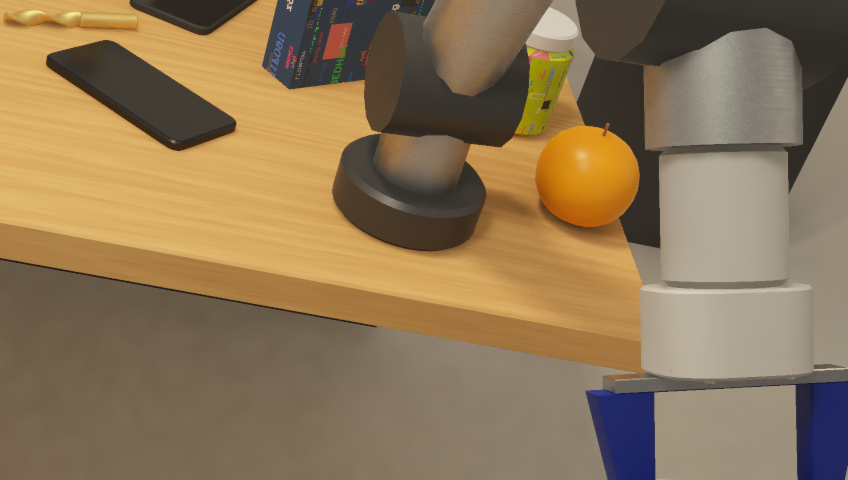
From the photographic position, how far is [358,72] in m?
1.102

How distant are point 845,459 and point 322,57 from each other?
627mm

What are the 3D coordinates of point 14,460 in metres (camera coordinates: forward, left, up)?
(1.551, 0.484, -0.261)

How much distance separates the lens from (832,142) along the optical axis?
3086 mm

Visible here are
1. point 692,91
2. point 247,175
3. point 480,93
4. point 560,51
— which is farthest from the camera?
point 560,51

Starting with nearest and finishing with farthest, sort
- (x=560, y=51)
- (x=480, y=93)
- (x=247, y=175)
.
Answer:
(x=480, y=93), (x=247, y=175), (x=560, y=51)

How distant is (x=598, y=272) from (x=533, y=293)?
7.2 centimetres

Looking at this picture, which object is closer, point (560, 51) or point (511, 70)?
point (511, 70)

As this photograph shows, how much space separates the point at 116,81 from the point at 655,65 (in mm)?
558

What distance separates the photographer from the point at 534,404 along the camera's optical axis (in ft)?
6.313

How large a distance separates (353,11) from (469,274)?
0.270 metres

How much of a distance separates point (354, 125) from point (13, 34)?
0.271 m

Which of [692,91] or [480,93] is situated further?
[480,93]

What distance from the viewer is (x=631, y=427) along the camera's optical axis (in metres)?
0.524

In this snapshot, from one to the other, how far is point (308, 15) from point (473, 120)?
218 mm

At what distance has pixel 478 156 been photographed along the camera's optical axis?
1.057 meters

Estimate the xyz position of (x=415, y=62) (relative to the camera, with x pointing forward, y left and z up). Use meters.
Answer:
(0.847, 0.005, 0.115)

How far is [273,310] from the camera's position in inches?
76.19

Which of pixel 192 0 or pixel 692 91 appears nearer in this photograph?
pixel 692 91

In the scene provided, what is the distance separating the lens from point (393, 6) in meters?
1.083

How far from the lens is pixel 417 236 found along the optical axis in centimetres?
90.2

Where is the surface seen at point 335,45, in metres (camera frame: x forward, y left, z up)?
(1.065, 0.072, 0.158)

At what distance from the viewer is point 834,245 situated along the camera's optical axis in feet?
8.652
